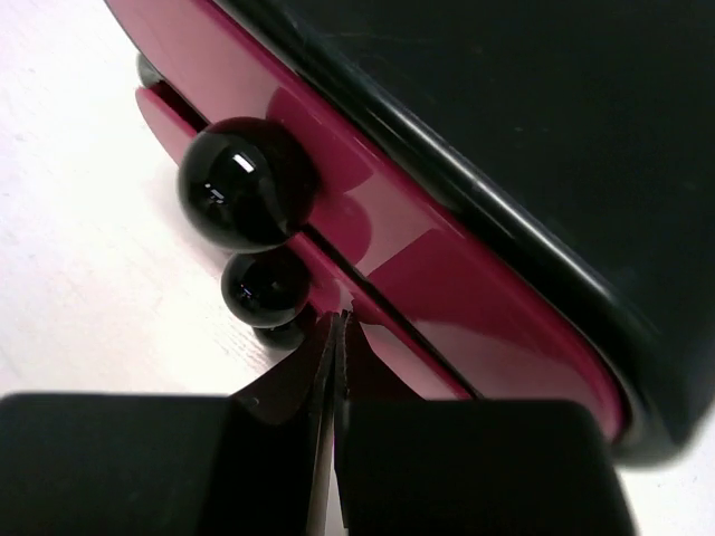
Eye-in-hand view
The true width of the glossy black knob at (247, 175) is 0.03 metres.
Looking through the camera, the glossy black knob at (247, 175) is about 0.09 metres away.
